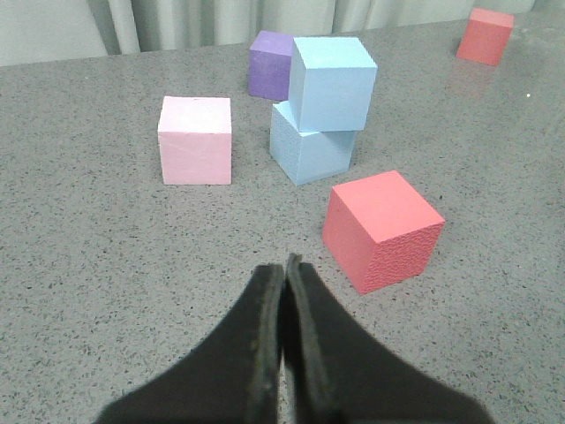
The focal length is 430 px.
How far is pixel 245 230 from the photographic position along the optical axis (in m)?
0.372

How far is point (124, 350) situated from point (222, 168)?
0.578 ft

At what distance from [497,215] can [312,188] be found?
0.574 ft

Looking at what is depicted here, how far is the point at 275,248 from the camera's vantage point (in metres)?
0.358

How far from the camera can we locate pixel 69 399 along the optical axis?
258mm

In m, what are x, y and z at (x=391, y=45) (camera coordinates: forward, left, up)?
(0.698, -0.173, 0.235)

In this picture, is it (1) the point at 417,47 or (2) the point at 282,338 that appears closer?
(2) the point at 282,338

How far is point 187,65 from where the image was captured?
0.590m

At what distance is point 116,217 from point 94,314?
0.307ft

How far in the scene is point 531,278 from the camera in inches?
14.03

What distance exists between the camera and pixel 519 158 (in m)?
0.485

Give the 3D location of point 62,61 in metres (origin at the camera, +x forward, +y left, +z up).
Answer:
(0.569, 0.288, 0.171)

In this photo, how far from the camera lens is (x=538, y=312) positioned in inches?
13.08

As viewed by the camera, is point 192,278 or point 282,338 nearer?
point 282,338

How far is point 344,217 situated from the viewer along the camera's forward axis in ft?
1.062

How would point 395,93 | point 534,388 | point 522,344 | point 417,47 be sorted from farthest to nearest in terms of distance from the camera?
point 417,47
point 395,93
point 522,344
point 534,388

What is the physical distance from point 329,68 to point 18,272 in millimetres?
282

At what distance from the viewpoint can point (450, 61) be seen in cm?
66.8

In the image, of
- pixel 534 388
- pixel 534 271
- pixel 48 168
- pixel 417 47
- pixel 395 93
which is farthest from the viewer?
pixel 417 47

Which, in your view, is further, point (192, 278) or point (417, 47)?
point (417, 47)

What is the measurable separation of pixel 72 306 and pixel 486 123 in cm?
49.0

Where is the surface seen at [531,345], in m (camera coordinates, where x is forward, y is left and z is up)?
(0.310, -0.177, -0.109)

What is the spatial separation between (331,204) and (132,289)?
0.161 m
